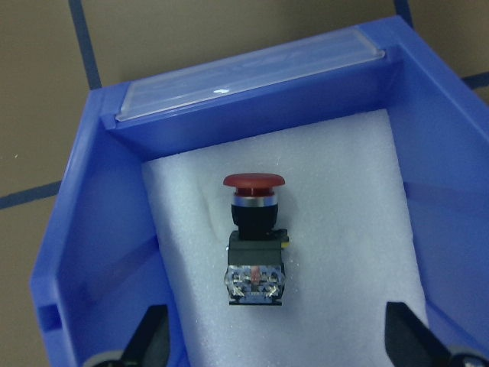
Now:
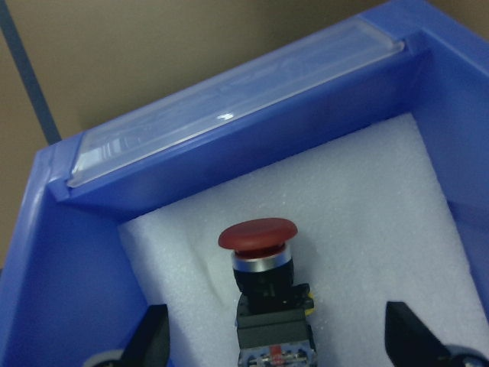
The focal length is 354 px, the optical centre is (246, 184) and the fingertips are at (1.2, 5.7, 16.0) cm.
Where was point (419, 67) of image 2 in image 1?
[394, 73]
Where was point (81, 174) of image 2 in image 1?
[127, 112]
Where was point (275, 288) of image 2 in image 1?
[261, 223]
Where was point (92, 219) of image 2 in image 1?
[126, 151]
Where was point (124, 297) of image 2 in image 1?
[140, 220]
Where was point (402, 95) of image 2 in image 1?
[380, 94]
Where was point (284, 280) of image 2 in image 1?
[269, 218]
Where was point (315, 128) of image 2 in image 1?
[310, 108]
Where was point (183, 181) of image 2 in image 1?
[201, 133]
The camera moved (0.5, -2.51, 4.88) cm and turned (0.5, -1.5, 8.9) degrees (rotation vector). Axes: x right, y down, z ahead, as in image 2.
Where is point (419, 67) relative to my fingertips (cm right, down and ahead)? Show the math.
In image 1: (394, 73)
Lens distortion: small
Corrected for the turn = (394, 73) rotated by (-0.5, 1.5, -8.9) degrees = (386, 53)
Disparity in x = 386 − 419 = -33 px
Pixels from centre = 386 − 246 = 140 px
Depth = (focal length × move right − pixels from centre × move ahead) ÷ disparity = (354 × 0.5 − 140 × 4.88) ÷ (-33) = (177 − 683.2) ÷ (-33) = -506.2 ÷ (-33) = 15.3 cm
Right of the camera = (x − centre x) × depth ÷ focal length = (419 − 246) × 15.3 ÷ 354 = 7.5 cm
Down from the camera = (y − centre y) × depth ÷ focal length = (67 − 184) × 15.3 ÷ 354 = -5.1 cm
Offset = (right, down, depth) − fingertips = (7.5, -5.1, 15.3) − (1.2, 5.7, 16.0) = (6.3, -10.8, -0.7) cm
Between the fingers? no
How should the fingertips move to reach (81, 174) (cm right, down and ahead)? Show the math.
In image 1: (127, 112)
Lens distortion: small
Corrected for the turn = (127, 112) rotated by (-0.5, 1.5, -8.9) degrees = (128, 134)
Disparity in x = 128 − 81 = 47 px
Pixels from centre = 128 − 246 = -118 px
Depth = (focal length × move right − pixels from centre × move ahead) ÷ disparity = (354 × 0.5 − (-118) × 4.88) ÷ 47 = (177 − (-575.84)) ÷ 47 = 752.84 ÷ 47 = 16.0 cm
Right of the camera = (x − centre x) × depth ÷ focal length = (81 − 246) × 16.0 ÷ 354 = -7.5 cm
Down from the camera = (y − centre y) × depth ÷ focal length = (174 − 184) × 16.0 ÷ 354 = -0.5 cm
Offset = (right, down, depth) − fingertips = (-7.5, -0.5, 16.0) − (1.2, 5.7, 16.0) = (-8.7, -6.2, 0.0) cm
Between the fingers? no
